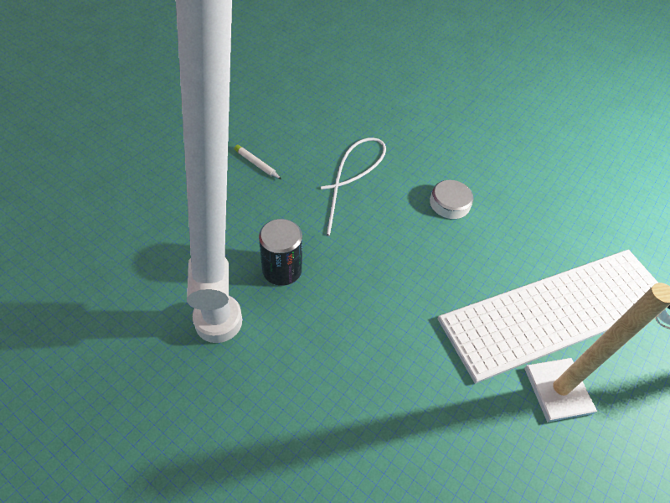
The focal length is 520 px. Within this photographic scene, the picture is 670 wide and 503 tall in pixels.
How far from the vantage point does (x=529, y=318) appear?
916 millimetres

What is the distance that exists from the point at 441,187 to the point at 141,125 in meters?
0.691

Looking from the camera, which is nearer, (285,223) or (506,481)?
(506,481)

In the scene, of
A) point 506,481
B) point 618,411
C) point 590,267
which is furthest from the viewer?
point 590,267

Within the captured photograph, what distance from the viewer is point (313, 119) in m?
1.227

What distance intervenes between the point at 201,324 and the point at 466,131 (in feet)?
2.534

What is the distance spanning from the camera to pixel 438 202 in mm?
1047

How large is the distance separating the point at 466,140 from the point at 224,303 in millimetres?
726

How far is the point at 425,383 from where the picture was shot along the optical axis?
851 millimetres

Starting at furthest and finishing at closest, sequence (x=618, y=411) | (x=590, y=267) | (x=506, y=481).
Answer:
(x=590, y=267), (x=618, y=411), (x=506, y=481)

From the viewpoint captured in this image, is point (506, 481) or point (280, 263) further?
point (280, 263)

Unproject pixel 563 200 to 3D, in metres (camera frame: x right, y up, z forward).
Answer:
(0.493, 0.109, 1.114)

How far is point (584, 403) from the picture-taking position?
0.830 metres

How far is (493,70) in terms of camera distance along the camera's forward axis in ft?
4.550

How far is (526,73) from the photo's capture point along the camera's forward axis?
138.6 centimetres

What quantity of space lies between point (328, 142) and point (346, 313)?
446 millimetres

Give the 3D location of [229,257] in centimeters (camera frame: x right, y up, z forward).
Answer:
(-19.9, -1.2, 97.8)

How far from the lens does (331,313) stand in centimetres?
92.0

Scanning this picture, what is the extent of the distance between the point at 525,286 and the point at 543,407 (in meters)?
0.227

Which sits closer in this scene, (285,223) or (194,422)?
(194,422)

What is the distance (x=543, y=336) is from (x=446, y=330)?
0.170 m

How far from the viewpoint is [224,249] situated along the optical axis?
0.720 meters

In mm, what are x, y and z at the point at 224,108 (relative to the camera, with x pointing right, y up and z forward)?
(-112, 144, 520)
